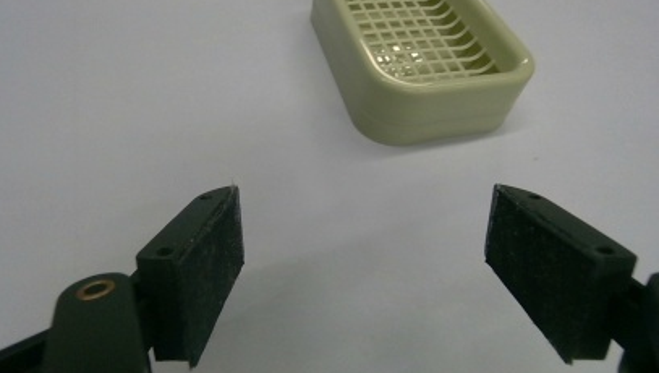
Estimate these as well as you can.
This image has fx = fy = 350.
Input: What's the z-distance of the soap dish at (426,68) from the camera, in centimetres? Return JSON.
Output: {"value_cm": 17.9}
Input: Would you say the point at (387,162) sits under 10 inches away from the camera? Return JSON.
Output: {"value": true}
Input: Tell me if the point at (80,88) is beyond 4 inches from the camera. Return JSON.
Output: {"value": true}
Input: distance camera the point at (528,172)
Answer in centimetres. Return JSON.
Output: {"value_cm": 16.9}
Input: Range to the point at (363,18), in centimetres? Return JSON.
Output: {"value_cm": 20.0}
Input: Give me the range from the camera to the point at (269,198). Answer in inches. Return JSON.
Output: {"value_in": 5.8}
